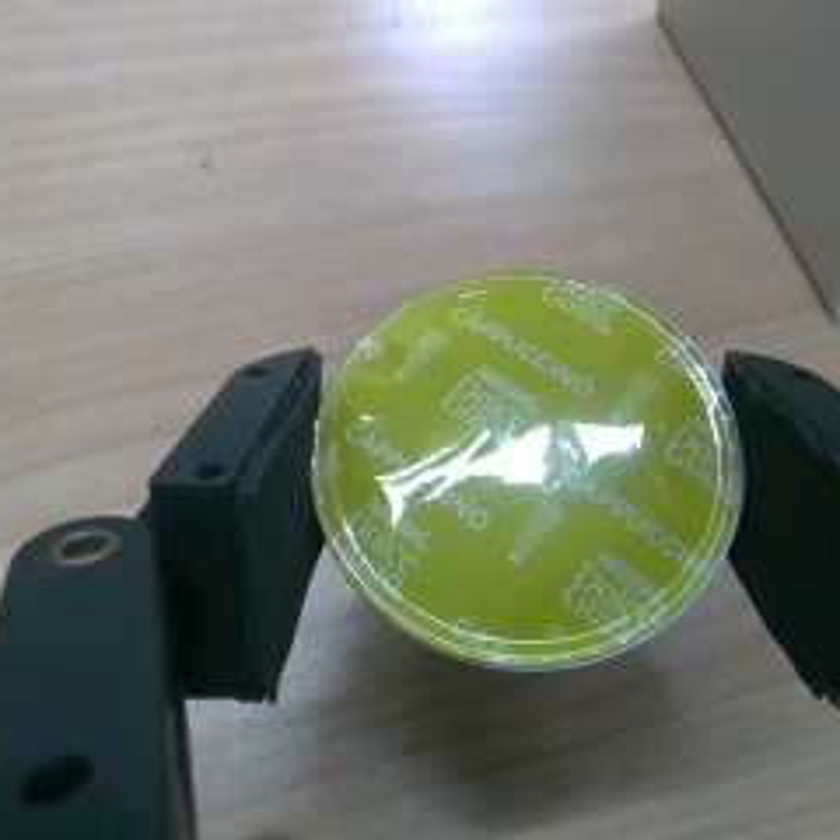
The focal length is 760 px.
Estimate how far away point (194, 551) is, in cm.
7.3
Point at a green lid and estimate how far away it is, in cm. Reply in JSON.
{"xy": [526, 460], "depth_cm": 8.7}
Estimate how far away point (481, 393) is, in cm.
8.9
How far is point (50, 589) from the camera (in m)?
0.065
